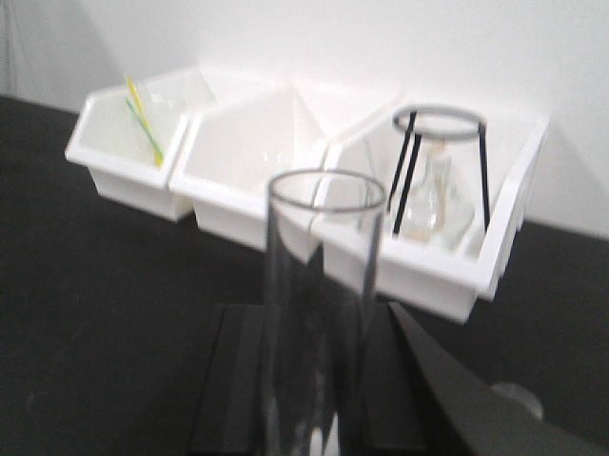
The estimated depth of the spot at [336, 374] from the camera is 9 centimetres.
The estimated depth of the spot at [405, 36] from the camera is 53 centimetres.
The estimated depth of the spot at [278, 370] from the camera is 9 centimetres.
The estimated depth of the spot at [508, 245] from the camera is 40 centimetres.
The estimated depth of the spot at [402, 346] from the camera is 9 centimetres.
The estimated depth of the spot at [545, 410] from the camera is 32 centimetres.
